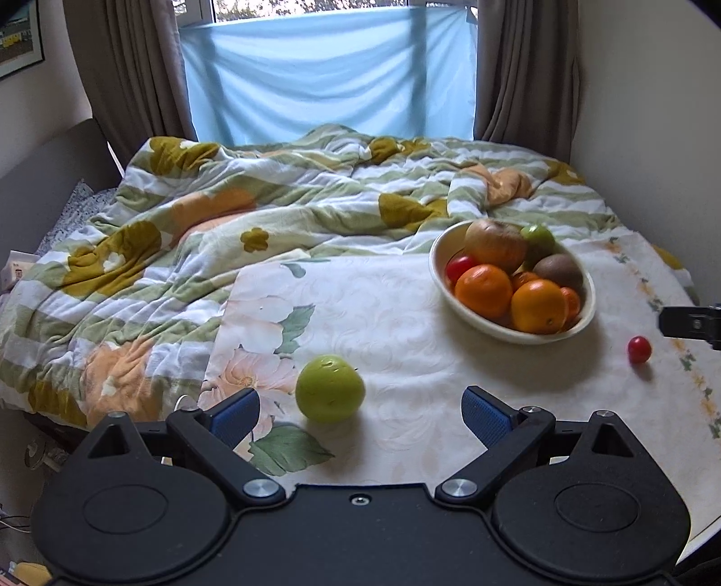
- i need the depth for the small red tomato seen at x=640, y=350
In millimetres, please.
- Approximately 265 millimetres.
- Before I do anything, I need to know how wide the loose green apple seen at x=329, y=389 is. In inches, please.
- Approximately 2.1 inches.
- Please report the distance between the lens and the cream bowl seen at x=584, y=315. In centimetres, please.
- Approximately 29.2 centimetres.
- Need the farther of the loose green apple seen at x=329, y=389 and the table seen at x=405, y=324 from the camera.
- The table.
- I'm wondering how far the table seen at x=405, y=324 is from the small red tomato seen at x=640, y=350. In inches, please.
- Approximately 10.4 inches.
